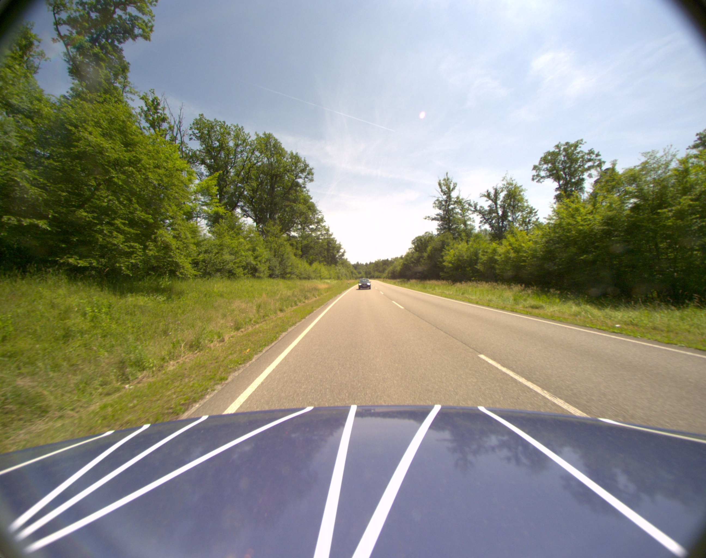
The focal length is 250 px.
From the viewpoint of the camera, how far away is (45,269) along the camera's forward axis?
295 inches

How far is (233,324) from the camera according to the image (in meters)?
9.79

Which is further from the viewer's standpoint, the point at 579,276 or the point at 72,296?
the point at 579,276

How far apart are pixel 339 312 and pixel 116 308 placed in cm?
823

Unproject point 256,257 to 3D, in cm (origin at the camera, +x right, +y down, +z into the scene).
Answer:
(-878, -215, 2216)

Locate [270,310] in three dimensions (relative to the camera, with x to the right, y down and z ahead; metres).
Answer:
(-4.01, 1.37, 11.82)

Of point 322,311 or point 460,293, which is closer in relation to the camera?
point 322,311

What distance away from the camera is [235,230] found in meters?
21.3

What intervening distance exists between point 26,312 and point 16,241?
318cm

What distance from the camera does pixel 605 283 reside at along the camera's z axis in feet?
45.3

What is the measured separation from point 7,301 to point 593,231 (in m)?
23.1

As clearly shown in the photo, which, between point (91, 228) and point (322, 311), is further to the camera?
point (322, 311)

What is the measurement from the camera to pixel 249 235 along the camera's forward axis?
2352 cm

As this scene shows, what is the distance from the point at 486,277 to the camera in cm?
2792

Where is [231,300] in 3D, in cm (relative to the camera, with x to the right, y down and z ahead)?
(-623, 97, 1261)

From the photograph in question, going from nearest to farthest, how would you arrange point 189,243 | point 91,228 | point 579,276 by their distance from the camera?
point 91,228 < point 189,243 < point 579,276

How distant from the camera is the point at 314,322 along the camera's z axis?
9892 mm

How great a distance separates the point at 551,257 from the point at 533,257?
1.76m

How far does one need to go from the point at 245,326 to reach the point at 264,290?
30.3 ft

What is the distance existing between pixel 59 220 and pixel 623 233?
2344cm

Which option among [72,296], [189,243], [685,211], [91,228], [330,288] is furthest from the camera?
[330,288]

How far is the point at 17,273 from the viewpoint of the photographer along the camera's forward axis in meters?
7.52

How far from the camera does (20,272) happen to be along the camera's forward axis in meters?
7.58
